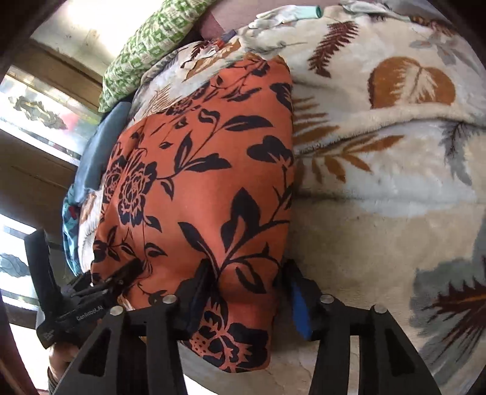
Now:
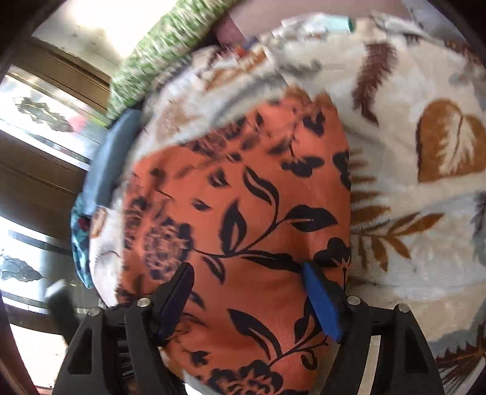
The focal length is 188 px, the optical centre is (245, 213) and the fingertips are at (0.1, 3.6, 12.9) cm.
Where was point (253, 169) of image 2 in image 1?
[207, 108]
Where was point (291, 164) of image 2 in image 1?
[236, 97]
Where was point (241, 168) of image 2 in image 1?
[198, 111]
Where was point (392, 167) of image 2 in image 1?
[343, 103]
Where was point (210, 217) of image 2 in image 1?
[170, 150]
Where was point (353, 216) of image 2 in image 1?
[302, 137]
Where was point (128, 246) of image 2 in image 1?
[106, 201]
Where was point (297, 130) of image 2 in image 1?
[247, 78]
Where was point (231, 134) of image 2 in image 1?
[197, 94]
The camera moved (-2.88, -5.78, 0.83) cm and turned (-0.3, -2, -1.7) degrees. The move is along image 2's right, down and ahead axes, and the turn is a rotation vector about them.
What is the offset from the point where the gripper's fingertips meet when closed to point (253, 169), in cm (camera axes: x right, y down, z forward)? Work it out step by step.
Same point in image 1: (207, 108)
Lens distortion: too large to triangulate
Depth ≈ 12.7 cm
Right of the camera = (x - centre x) * depth / focal length = (253 - 245) * 12.7 / 188 = 0.5 cm
Down from the camera = (y - centre y) * depth / focal length = (169 - 213) * 12.7 / 188 = -3.0 cm
From the fingertips = (right, down, depth) - fingertips = (0.5, -3.0, 12.7) - (0.1, 3.6, 12.9) = (0.4, -6.6, -0.2) cm
Is that point where the fingertips would close? no
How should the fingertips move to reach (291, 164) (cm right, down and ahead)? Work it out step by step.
Same point in image 1: (236, 97)
Lens distortion: too large to triangulate
Depth ≈ 11.6 cm
Right of the camera ≈ 2.9 cm
Down from the camera ≈ -3.2 cm
From the fingertips = (right, down, depth) - fingertips = (2.9, -3.2, 11.6) - (0.1, 3.6, 12.9) = (2.8, -6.8, -1.3) cm
Is that point where the fingertips would close? no
